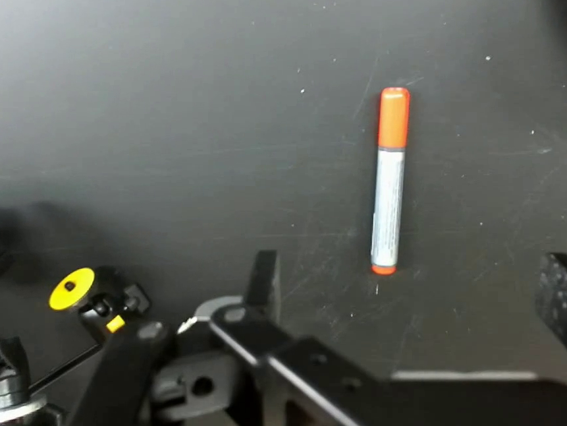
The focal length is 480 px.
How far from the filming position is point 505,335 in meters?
0.37

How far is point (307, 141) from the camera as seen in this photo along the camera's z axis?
0.33m

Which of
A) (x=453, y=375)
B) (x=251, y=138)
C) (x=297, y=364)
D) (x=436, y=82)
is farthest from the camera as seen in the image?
(x=453, y=375)

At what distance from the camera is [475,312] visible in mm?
366

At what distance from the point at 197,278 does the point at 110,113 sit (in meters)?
0.13

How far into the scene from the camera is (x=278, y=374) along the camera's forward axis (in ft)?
0.30

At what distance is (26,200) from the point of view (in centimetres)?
36.0

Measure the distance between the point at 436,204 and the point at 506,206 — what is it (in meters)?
0.05

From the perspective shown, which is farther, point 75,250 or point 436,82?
point 75,250

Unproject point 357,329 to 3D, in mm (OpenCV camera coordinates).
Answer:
(59, 92, 379)

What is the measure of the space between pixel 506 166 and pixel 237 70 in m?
0.19

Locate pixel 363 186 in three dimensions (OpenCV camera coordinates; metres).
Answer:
(0.056, -0.018, 0.337)

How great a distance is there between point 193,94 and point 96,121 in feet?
0.23

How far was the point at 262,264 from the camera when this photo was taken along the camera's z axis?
145 millimetres

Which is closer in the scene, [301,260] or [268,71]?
[268,71]

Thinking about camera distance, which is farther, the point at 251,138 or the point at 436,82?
the point at 251,138

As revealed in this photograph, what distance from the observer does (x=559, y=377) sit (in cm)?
38.3

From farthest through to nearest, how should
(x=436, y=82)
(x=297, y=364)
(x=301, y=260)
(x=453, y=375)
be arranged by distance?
1. (x=453, y=375)
2. (x=301, y=260)
3. (x=436, y=82)
4. (x=297, y=364)

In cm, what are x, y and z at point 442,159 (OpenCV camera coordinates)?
(11.0, -3.7, 32.6)

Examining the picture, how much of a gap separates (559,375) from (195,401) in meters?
0.38

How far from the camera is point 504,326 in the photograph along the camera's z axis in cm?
36.9

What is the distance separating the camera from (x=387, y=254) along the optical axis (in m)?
0.34

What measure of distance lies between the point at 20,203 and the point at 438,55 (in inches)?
12.10
